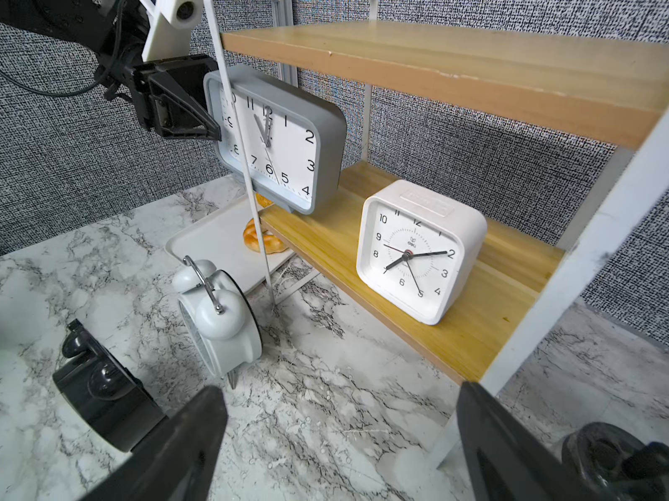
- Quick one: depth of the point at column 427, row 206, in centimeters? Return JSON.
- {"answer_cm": 20.4}
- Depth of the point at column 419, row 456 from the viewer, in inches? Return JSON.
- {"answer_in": 12.2}
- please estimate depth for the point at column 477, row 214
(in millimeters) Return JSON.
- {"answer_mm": 200}
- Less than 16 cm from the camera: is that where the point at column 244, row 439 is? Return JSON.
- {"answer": false}
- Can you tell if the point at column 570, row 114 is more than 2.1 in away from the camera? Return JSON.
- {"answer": true}
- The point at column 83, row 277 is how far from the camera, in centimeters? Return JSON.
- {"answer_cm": 50.8}
